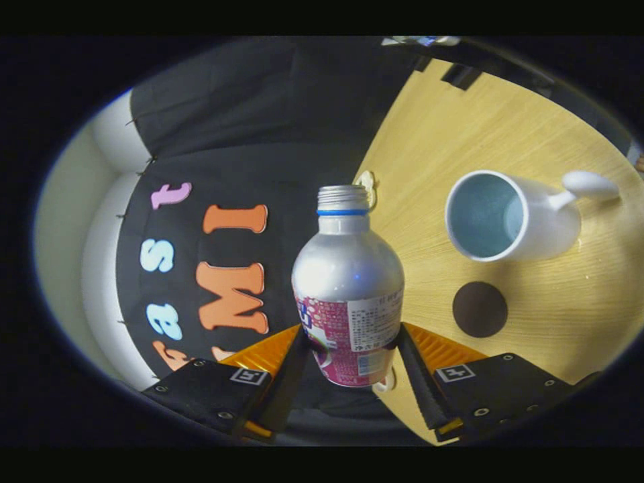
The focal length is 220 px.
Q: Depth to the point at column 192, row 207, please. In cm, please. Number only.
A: 65.1
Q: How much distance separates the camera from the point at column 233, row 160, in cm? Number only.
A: 66.0
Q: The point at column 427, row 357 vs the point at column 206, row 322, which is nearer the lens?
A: point at column 427, row 357
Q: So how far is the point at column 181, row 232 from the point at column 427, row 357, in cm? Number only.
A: 77.7
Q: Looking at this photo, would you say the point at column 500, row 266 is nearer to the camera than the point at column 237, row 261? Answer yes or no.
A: yes
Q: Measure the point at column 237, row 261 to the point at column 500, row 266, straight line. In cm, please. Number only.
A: 65.1
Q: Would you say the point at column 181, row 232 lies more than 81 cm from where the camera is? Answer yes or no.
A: no
